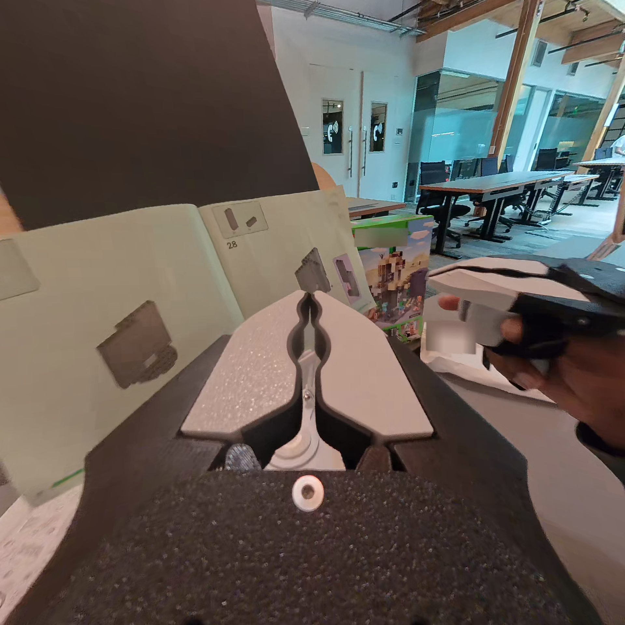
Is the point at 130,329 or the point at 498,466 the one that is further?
the point at 130,329

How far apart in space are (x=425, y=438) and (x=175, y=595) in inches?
2.15

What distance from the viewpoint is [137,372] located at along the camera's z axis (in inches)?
8.12

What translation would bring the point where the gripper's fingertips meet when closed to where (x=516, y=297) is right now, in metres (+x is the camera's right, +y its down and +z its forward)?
(0.135, -0.001, 0.028)

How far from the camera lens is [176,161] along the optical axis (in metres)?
0.237

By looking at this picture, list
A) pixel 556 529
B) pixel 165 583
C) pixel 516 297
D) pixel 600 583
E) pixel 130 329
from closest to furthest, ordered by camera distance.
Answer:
pixel 165 583 < pixel 516 297 < pixel 130 329 < pixel 600 583 < pixel 556 529

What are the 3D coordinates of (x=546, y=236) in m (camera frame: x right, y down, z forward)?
(3.337, -1.089, 3.741)

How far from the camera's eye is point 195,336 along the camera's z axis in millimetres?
228

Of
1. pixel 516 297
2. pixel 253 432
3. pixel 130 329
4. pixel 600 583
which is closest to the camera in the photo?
pixel 253 432

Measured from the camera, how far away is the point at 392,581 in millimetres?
39

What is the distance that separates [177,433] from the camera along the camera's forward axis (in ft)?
0.205

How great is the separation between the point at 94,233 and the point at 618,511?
1.951ft

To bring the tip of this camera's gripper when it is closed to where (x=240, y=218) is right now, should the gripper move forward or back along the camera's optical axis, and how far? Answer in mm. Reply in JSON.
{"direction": "forward", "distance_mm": 126}

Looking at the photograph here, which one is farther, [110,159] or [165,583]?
[110,159]

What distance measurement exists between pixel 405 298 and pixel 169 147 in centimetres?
45.5

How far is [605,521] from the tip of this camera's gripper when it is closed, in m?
0.434

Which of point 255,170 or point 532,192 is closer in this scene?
point 255,170

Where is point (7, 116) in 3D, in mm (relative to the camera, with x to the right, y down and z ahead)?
(-205, -132, 176)

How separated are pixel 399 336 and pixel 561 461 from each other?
300 mm

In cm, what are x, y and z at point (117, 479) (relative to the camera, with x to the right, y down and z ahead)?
(-4.0, 3.4, 5.4)

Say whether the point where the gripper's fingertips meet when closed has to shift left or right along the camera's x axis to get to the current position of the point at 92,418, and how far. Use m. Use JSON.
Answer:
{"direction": "left", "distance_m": 0.161}

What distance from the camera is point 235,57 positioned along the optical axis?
0.285 meters

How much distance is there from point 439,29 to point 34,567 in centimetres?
703.2

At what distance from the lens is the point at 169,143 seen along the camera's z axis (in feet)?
0.771

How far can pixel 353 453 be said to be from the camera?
0.231 feet

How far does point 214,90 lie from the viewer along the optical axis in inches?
10.45

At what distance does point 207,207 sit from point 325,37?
18.296 ft
